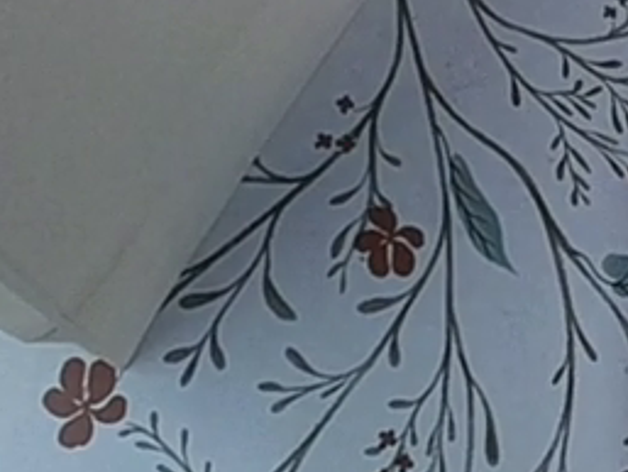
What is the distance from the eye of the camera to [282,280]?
17.8 centimetres

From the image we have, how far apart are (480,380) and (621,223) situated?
2.06 inches

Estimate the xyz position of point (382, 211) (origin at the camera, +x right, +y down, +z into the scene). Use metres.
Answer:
(0.015, -0.005, 0.184)

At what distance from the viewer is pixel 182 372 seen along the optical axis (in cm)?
17.2

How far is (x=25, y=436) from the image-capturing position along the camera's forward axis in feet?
0.543

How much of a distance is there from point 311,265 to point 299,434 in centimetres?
3.6

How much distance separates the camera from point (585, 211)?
0.618 feet

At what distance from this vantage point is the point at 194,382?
17.1 centimetres

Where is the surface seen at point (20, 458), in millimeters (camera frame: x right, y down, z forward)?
(-63, 45, 164)

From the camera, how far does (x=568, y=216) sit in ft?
0.616

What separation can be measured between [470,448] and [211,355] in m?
0.059

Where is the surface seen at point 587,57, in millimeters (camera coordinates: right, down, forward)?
(68, -46, 199)

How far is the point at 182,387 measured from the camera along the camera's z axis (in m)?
0.171

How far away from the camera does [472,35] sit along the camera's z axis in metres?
0.198

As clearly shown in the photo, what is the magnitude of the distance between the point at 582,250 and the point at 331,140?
2.49 inches

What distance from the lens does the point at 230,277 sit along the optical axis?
7.00 inches
